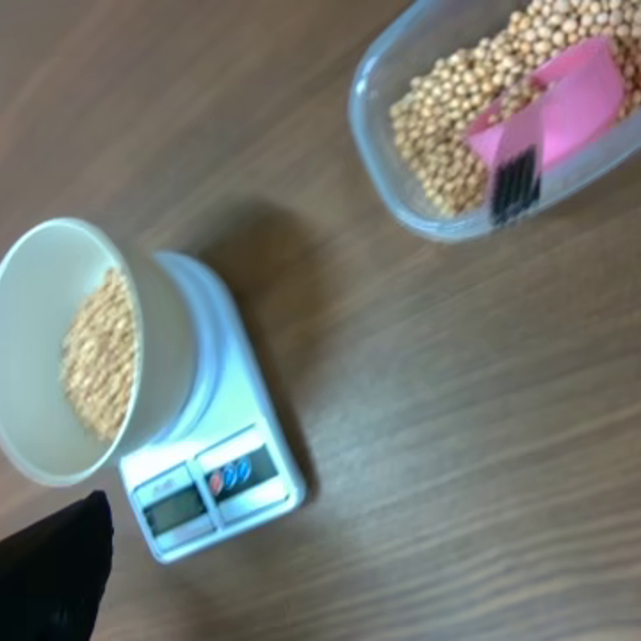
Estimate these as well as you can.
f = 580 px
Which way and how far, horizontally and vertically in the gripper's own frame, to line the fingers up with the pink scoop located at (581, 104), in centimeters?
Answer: To line the gripper up with the pink scoop located at (581, 104) in its own frame, it should move 7.8 centimeters right and 5.3 centimeters up.
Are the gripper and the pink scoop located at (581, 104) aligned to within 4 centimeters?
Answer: Nope
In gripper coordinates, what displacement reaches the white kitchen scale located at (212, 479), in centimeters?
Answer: Measured from the fingertips in gripper coordinates, the white kitchen scale located at (212, 479) lies 12.8 centimeters left, 20.1 centimeters down and 25.1 centimeters forward.
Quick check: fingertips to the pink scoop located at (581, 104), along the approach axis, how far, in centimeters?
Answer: The approach depth from the fingertips to the pink scoop located at (581, 104) is about 18.4 centimeters.
